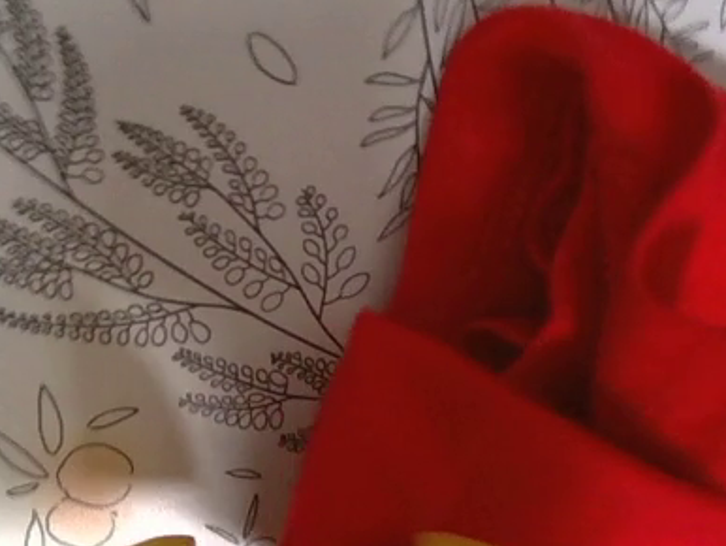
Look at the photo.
What's the camera depth reading for the point at (662,208) in cm? Number only.
9.2
How far into the scene is the point at (32,170), counting from the camera in cm? Number only.
8.6
From where this photo was taken, how far away is the shirt at (623,411) in cm? Number only.
10.2
What's the distance to the point at (17,445) from the camera position in cm? Number only.
9.4
The point at (315,324) — depth in cm? Number only.
10.4
Depth estimate for the point at (550,317), please. In cm, please. Number only.
10.0
